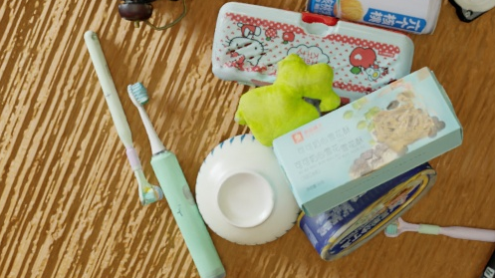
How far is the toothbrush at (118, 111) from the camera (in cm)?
94.8
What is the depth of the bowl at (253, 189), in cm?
93.7
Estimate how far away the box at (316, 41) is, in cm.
92.8
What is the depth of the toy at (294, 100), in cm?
90.7
